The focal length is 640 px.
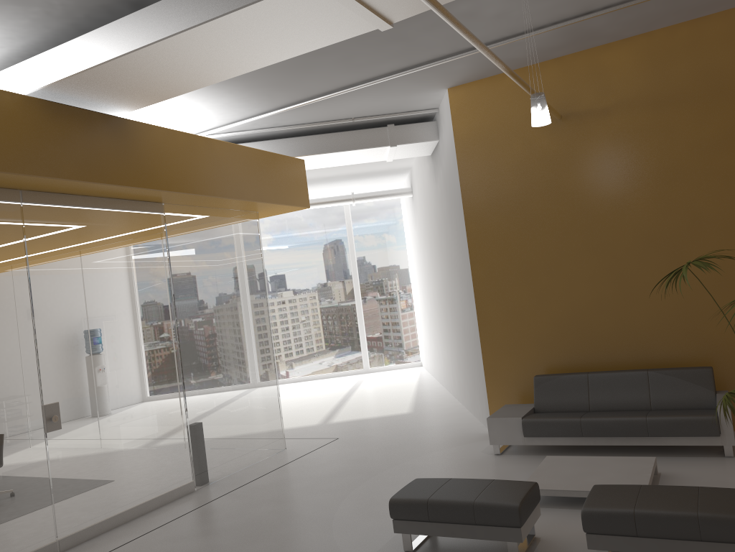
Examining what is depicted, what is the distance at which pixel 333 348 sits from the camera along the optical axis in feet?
53.2

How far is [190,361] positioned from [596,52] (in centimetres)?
594

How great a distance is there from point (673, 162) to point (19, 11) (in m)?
6.55

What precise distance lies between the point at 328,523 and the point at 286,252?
36.6ft

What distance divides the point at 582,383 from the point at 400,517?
3390mm

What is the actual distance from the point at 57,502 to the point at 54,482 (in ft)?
0.58

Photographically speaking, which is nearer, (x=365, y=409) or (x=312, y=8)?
(x=312, y=8)

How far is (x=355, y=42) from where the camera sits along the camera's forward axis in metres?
6.44

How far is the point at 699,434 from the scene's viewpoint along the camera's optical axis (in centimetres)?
609

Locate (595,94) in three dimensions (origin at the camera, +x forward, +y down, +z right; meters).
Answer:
(7.46, -2.12, 2.67)

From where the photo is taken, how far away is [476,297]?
8.23 metres

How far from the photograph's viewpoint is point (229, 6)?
4457 mm

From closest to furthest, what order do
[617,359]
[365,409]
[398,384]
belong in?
[617,359] < [365,409] < [398,384]

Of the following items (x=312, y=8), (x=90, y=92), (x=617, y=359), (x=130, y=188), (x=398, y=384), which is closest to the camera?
(x=312, y=8)

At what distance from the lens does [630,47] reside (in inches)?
286

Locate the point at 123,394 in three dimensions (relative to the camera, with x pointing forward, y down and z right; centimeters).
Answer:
(651, 121, -249)

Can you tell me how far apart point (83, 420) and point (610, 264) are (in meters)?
5.91

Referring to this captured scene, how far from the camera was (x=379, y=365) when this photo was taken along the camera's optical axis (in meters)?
16.2

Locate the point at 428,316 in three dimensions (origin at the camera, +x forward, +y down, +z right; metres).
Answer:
(13.50, 0.86, 1.30)

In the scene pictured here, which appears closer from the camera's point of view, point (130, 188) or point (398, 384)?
point (130, 188)

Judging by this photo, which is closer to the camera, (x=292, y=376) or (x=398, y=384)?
(x=398, y=384)

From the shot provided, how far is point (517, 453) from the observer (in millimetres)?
7095

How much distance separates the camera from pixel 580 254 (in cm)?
760
